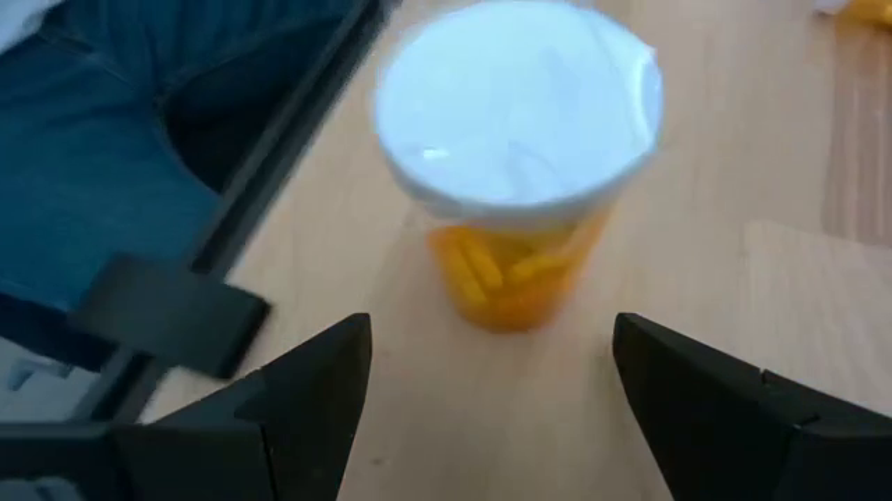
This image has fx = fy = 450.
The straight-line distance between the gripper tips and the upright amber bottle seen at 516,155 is 5 cm.
